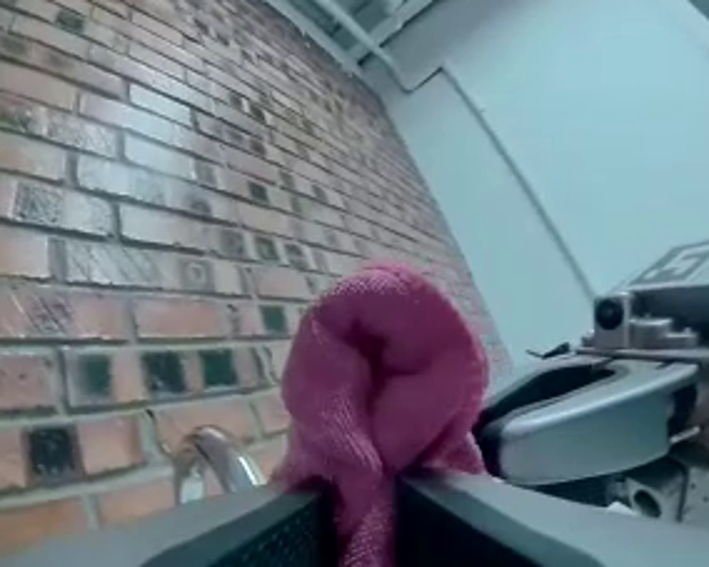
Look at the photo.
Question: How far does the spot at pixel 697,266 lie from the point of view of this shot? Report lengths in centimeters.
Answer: 15.6 cm.

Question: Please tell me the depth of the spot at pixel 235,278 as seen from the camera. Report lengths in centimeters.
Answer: 50.2 cm.

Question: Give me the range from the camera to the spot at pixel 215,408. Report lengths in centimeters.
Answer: 38.6 cm.

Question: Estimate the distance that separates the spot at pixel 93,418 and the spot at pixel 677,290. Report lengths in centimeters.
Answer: 42.7 cm.

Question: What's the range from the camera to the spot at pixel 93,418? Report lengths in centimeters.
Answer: 28.2 cm.

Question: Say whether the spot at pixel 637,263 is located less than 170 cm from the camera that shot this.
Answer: Yes.

